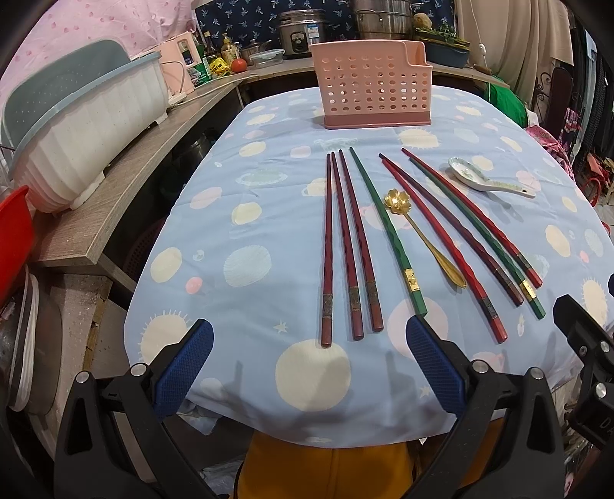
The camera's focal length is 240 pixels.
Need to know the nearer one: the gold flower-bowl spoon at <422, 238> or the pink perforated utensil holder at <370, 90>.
the gold flower-bowl spoon
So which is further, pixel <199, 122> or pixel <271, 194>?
pixel <199, 122>
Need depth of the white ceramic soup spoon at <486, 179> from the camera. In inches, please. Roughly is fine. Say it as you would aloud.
eight inches
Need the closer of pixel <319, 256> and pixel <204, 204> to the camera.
pixel <319, 256>
